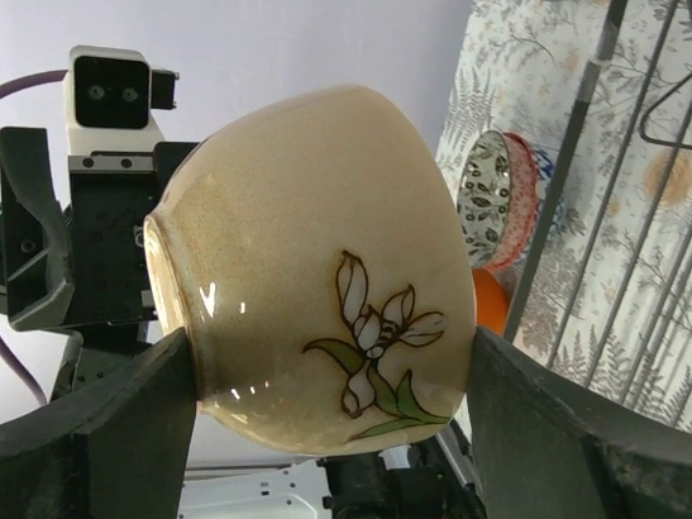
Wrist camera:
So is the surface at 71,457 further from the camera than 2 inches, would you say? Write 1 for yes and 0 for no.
1

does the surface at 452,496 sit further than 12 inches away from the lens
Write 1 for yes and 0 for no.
1

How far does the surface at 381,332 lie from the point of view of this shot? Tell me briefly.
Somewhere near 5.0 inches.

